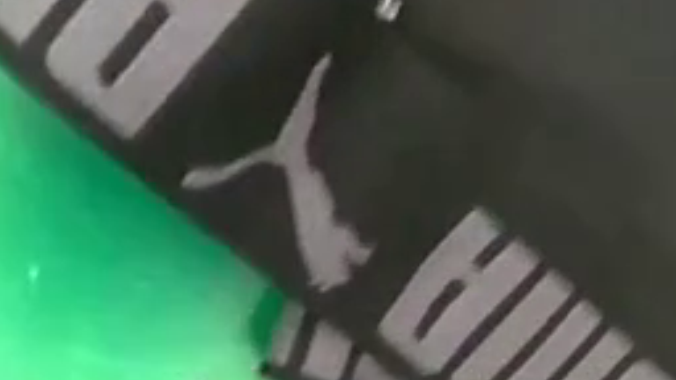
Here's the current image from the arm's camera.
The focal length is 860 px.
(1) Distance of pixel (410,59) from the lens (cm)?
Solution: Somewhere near 14.4 centimeters.
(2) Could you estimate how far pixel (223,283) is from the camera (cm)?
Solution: Pixel (223,283) sits about 14.5 centimeters away.
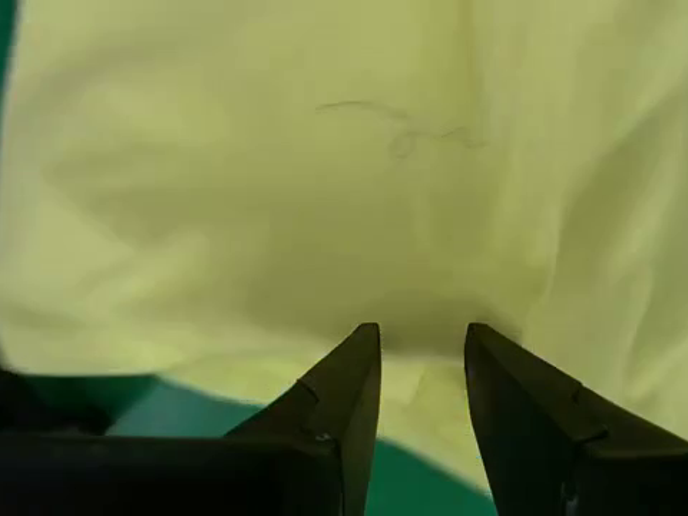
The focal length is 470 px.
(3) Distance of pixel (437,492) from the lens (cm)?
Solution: Somewhere near 17.8 centimeters.
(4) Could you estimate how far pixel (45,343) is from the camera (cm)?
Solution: Pixel (45,343) sits about 16.2 centimeters away.
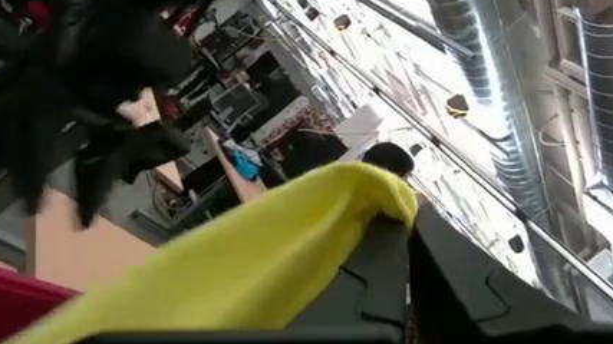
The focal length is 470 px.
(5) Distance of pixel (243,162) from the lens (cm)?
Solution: Somewhere near 383.4 centimeters.
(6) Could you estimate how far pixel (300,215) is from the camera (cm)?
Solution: Pixel (300,215) sits about 10.6 centimeters away.
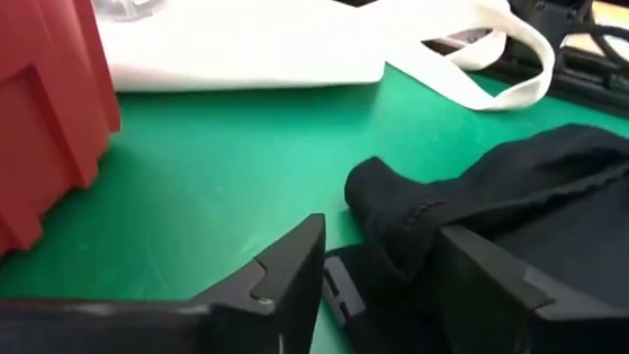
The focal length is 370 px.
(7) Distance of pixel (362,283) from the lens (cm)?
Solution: Somewhere near 14.2 centimeters.
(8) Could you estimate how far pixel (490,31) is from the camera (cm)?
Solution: Pixel (490,31) sits about 28.9 centimeters away.
